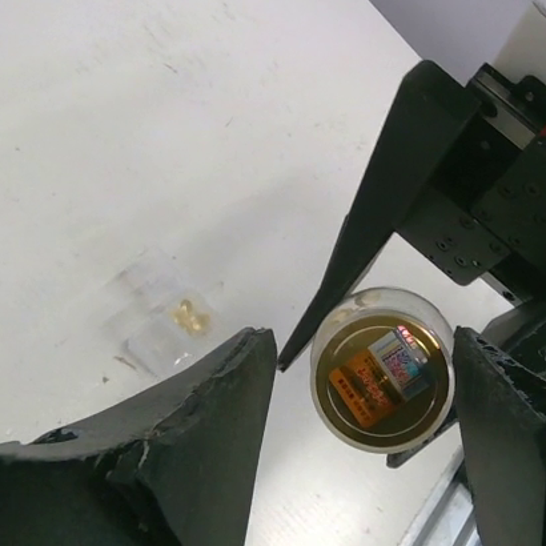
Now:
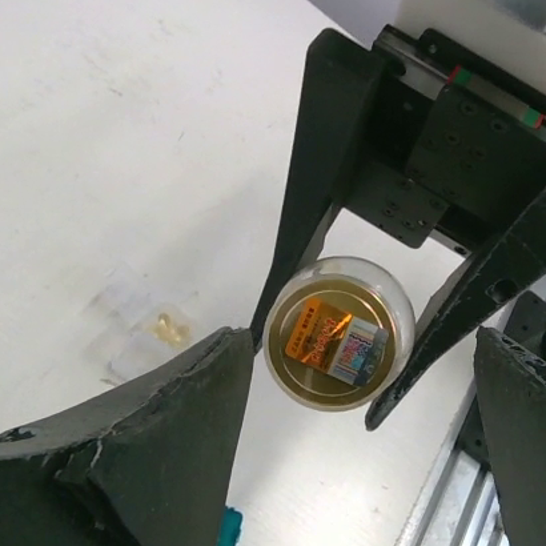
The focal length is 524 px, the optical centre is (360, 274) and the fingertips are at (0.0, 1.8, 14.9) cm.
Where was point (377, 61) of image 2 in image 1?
[473, 103]
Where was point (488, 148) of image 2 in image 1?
out of view
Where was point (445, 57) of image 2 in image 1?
[541, 107]
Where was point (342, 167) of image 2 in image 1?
[414, 200]
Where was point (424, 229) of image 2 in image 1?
[476, 270]
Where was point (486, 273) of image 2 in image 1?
[543, 333]
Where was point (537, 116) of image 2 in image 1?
out of view
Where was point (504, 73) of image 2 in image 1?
out of view
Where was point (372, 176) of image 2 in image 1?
[432, 206]
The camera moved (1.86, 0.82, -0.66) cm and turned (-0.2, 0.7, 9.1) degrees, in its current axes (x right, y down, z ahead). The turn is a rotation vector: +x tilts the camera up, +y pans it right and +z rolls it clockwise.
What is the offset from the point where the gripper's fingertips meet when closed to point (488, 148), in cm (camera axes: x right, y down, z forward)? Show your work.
In image 1: out of view, so can't triangulate
Depth ≈ 16.3 cm
Right of the camera = (x − centre x) × depth ÷ focal length = (488 − 360) × 16.3 ÷ 524 = 4.0 cm
Down from the camera = (y − centre y) × depth ÷ focal length = (148 − 274) × 16.3 ÷ 524 = -3.9 cm
Offset = (right, down, depth) − fingertips = (4.0, -3.9, 16.3) − (0.0, 1.8, 14.9) = (4.0, -5.7, 1.4) cm
Between the fingers? no
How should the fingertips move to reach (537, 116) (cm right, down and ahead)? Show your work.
In image 1: out of view, so can't triangulate
Depth ≈ 15.1 cm
Right of the camera = (x − centre x) × depth ÷ focal length = (537 − 360) × 15.1 ÷ 524 = 5.1 cm
Down from the camera = (y − centre y) × depth ÷ focal length = (116 − 274) × 15.1 ÷ 524 = -4.6 cm
Offset = (right, down, depth) − fingertips = (5.1, -4.6, 15.1) − (0.0, 1.8, 14.9) = (5.1, -6.4, 0.2) cm
Between the fingers? no
